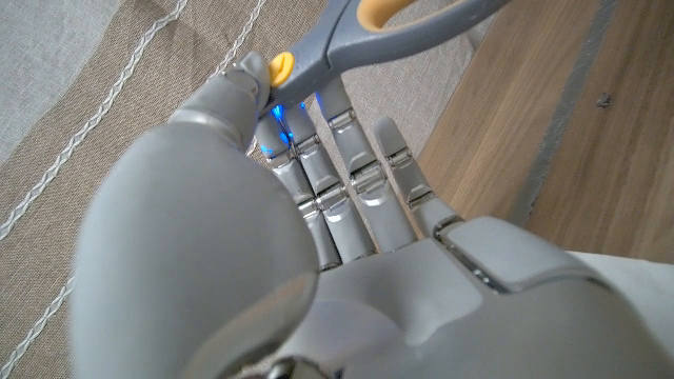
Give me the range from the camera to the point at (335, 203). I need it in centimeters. It's roughly 11.2 centimeters from the lens.
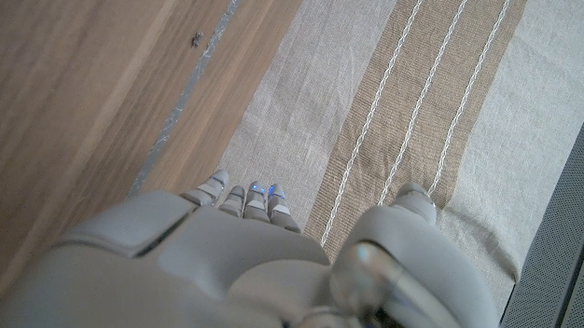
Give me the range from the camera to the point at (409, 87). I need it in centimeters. It's roughly 54.3 centimeters from the lens.
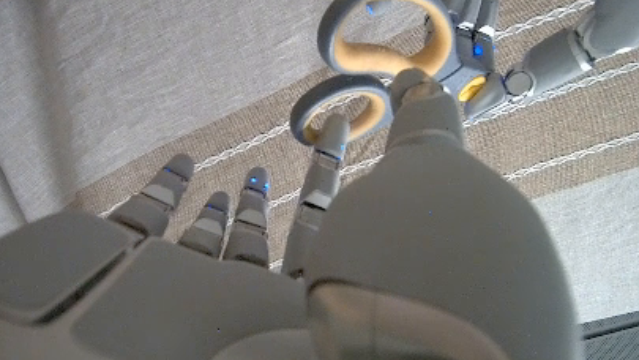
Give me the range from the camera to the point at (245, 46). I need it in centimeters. It's roughly 53.0 centimeters from the lens.
